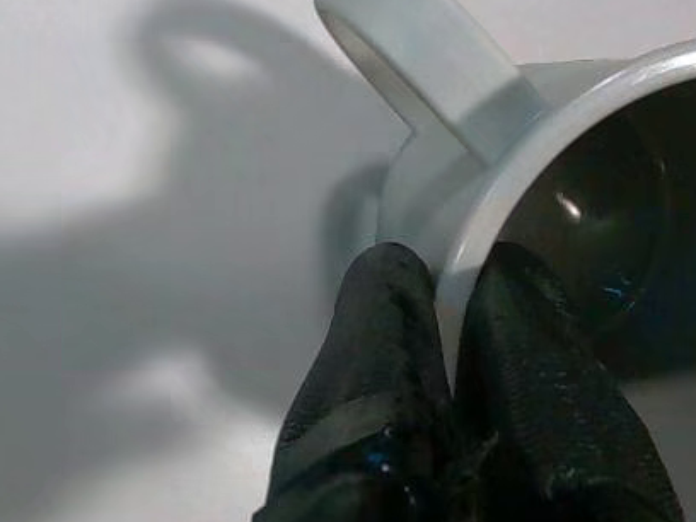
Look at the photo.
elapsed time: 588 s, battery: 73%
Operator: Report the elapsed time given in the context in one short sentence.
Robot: The elapsed time is 588 s.
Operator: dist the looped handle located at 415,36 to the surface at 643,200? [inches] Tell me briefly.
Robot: The distance is about 3.2 inches.
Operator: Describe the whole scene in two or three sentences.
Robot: Dark gripper fingers straddle the rim of a pale mug, with one inside it and one outside. The mug has a handle near the top of the view and a dark-looking interior. It sits on a plain, whitish surface with soft grey shadows to the left.
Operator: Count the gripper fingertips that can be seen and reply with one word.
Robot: Two
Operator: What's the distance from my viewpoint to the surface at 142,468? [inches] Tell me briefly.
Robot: The camera is 7.9 inches from the surface at 142,468.
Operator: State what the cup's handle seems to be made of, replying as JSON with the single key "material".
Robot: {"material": "ceramic"}
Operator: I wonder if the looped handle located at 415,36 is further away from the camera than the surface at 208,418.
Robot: No
